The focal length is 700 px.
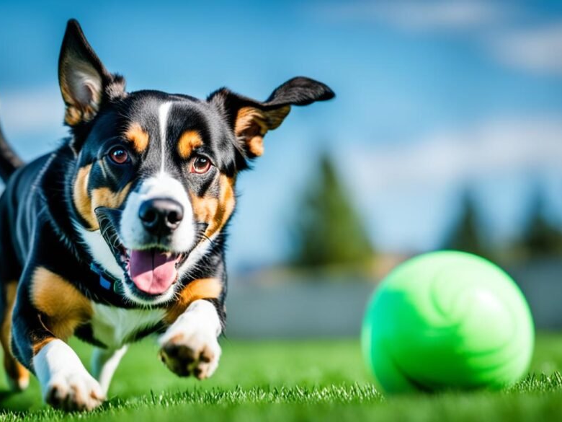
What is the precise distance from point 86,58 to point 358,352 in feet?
28.9

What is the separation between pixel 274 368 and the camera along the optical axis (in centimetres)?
762

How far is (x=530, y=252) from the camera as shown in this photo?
34613 millimetres

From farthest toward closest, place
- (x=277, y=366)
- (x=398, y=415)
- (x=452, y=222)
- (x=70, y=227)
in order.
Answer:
1. (x=452, y=222)
2. (x=277, y=366)
3. (x=70, y=227)
4. (x=398, y=415)

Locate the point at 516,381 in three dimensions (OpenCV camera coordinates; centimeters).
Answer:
(136, 98, 409)

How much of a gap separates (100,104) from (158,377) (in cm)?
349

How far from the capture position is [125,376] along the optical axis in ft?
24.4

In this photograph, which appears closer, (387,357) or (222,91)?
(387,357)

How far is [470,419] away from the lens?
2562 millimetres

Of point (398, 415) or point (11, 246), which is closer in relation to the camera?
point (398, 415)

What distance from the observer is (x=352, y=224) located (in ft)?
126

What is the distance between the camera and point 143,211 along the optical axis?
11.4 ft

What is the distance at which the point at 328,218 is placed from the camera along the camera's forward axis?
3828cm

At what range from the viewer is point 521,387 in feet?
12.7

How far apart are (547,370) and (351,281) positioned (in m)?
19.0

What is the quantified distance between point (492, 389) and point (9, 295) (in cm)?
341

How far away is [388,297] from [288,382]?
6.18 feet

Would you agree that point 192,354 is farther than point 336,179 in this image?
No

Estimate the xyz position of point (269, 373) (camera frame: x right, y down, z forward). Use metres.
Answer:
(-0.11, 1.58, 6.87)

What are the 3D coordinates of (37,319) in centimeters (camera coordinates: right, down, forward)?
(-133, 60, 382)

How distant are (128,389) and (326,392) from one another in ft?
7.44

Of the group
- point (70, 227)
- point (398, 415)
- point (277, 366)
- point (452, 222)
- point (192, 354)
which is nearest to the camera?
point (398, 415)

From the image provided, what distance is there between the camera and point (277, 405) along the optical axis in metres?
3.31
